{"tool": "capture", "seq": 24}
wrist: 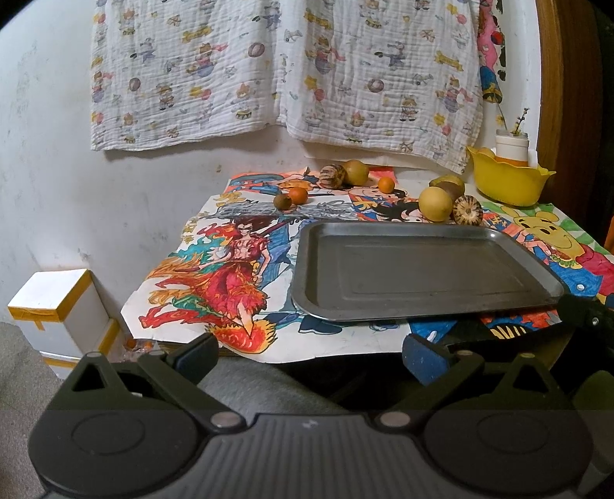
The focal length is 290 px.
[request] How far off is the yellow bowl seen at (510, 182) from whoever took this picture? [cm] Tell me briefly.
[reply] It's about 47.7 cm away.
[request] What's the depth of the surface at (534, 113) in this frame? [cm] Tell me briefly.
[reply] Estimated at 51.1 cm.
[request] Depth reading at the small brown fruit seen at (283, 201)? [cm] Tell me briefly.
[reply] 45.5 cm or so.
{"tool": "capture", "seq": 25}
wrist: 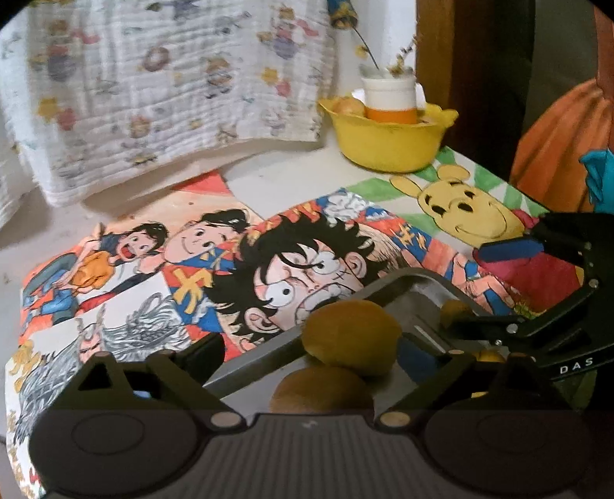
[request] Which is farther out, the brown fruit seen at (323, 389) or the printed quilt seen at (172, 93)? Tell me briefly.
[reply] The printed quilt is more distant.
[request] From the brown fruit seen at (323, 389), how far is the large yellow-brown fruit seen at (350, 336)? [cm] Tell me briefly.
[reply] roughly 4.1 cm
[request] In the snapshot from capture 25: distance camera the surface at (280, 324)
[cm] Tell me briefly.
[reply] 24.6 cm, roughly.
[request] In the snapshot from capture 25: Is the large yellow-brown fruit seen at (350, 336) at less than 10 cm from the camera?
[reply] No
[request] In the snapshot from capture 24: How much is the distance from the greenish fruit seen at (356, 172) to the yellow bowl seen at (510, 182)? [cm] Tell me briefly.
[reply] Roughly 33.4 cm in a straight line.
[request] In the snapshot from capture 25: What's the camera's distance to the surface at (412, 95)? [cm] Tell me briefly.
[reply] Roughly 36.6 cm.
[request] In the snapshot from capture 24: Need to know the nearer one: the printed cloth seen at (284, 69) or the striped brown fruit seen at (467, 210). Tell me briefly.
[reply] That would be the striped brown fruit.
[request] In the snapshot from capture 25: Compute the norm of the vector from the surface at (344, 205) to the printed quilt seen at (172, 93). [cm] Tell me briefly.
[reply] Roughly 27.6 cm.
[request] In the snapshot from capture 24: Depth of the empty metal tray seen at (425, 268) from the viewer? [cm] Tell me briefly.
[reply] Depth: 30.9 cm.
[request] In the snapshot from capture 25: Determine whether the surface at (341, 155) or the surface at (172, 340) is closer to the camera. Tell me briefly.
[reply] That would be the surface at (172, 340).
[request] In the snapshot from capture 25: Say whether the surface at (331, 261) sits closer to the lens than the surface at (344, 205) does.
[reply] Yes
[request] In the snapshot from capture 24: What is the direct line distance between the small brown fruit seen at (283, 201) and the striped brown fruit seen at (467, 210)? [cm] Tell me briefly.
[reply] Roughly 29.0 cm in a straight line.
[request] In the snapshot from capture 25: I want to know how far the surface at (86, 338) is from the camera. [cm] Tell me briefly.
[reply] The camera is 22.6 cm from the surface at (86, 338).
